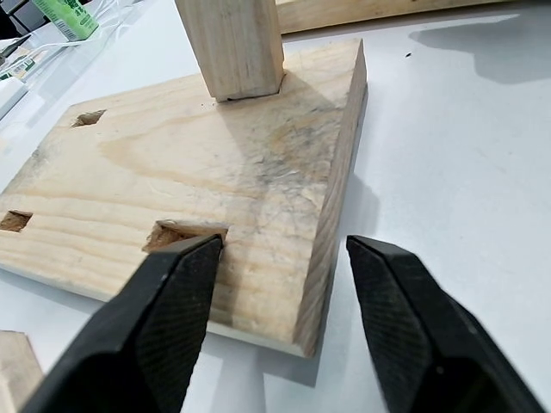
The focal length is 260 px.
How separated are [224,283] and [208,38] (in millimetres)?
122

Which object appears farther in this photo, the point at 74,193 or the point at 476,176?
the point at 74,193

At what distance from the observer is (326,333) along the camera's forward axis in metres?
0.105

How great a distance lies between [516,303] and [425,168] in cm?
6.7

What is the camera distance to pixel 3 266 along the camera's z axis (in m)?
0.145

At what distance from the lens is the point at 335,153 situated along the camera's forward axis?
10.9 cm

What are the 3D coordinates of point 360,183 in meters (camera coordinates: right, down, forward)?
(0.042, -0.021, 0.136)

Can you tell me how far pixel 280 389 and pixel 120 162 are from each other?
148 millimetres

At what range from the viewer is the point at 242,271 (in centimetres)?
9.3

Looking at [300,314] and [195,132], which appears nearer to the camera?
[300,314]

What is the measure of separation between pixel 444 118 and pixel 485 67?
1.70 inches

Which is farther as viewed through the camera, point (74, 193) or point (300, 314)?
point (74, 193)

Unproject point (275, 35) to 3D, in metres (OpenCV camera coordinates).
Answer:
(-0.002, -0.095, 0.132)

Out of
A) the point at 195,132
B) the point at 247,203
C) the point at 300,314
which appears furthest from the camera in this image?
the point at 195,132

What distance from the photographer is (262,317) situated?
0.275 ft

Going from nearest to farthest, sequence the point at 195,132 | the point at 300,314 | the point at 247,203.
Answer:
the point at 300,314 < the point at 247,203 < the point at 195,132

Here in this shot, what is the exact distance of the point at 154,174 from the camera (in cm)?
13.7

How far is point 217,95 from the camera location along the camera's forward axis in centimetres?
14.7

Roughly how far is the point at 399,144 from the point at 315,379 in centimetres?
12.1

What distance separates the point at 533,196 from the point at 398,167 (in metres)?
0.054

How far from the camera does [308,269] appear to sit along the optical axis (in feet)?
0.283

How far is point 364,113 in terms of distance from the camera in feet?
0.527

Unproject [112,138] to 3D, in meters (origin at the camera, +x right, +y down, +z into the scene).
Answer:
(-0.111, -0.057, 0.172)
